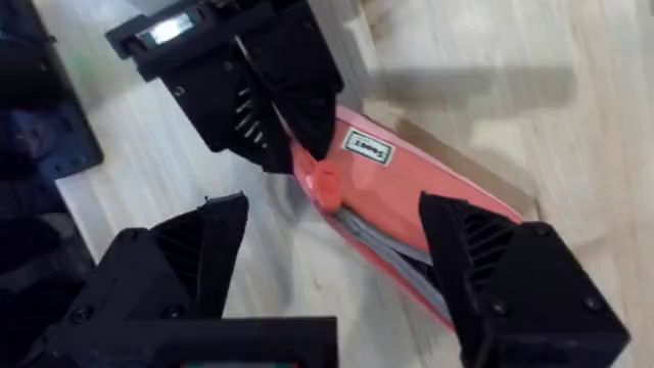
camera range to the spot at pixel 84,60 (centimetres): 35
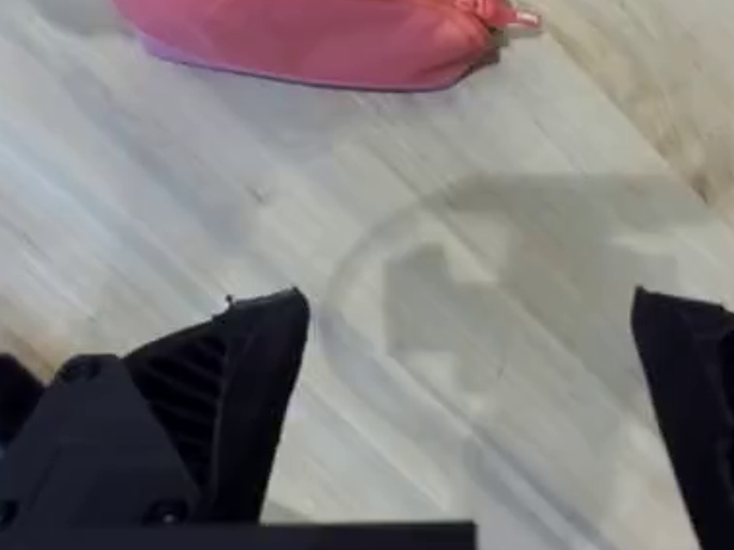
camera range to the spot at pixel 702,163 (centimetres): 45
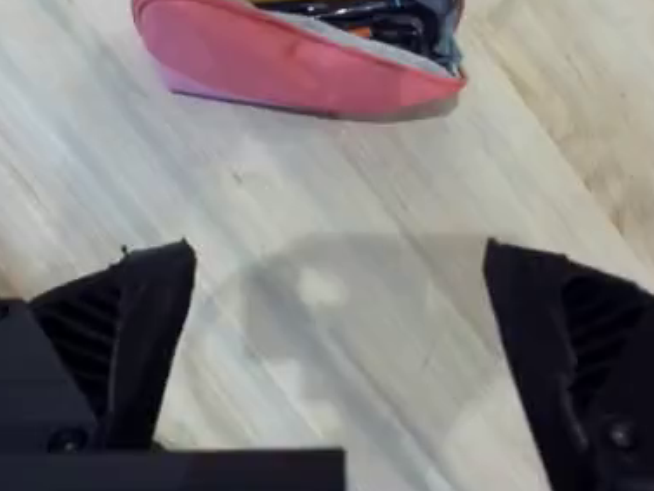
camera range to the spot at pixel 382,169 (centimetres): 48
